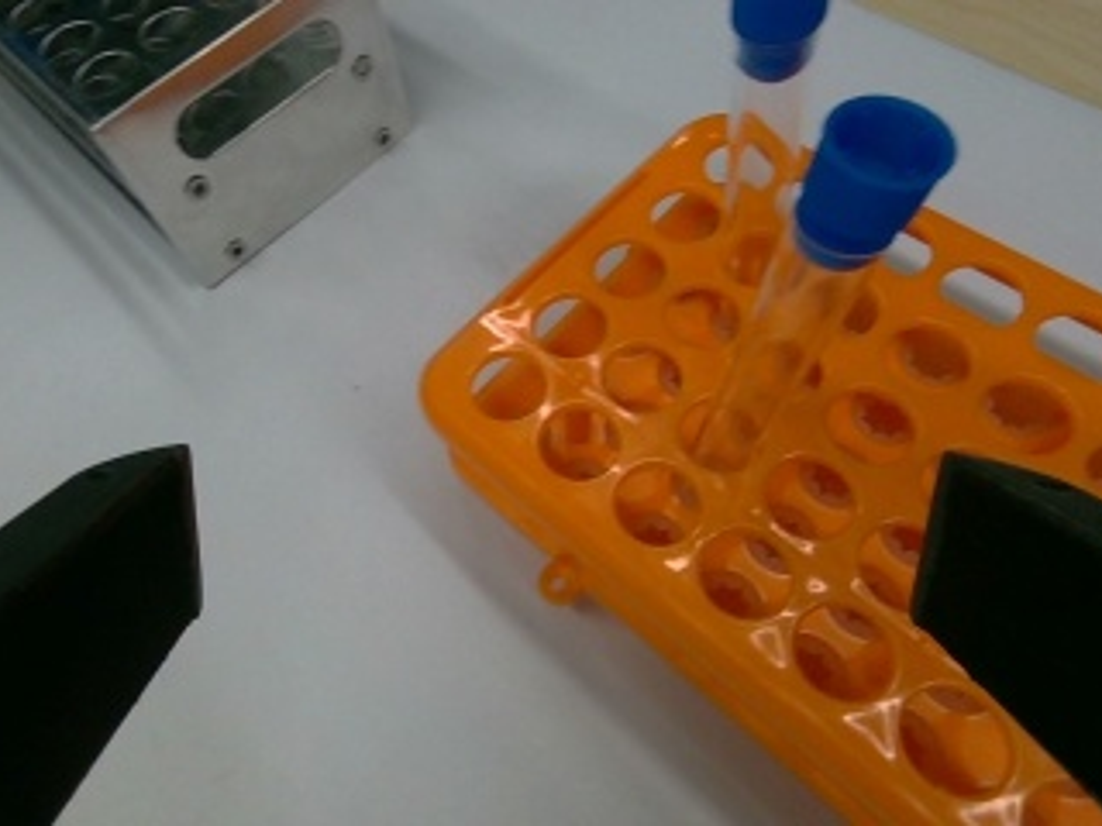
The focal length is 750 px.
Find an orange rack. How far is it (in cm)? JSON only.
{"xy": [993, 363], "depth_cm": 16.4}
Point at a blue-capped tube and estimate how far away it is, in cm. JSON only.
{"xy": [886, 146], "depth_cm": 9.5}
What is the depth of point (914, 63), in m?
0.271
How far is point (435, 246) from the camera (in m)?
0.265
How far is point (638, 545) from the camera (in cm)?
15.7
